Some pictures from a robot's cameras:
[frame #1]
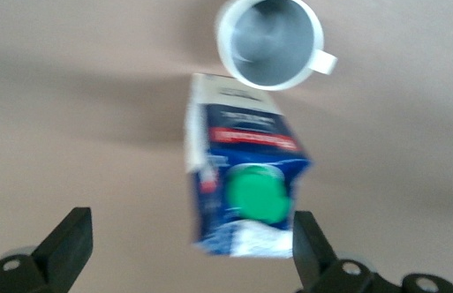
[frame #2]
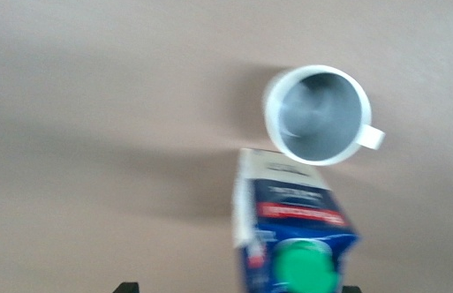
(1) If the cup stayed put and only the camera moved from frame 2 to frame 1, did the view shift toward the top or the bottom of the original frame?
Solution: The bottom
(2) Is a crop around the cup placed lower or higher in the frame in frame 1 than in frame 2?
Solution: Higher
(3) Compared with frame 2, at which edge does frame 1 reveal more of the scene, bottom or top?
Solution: Bottom
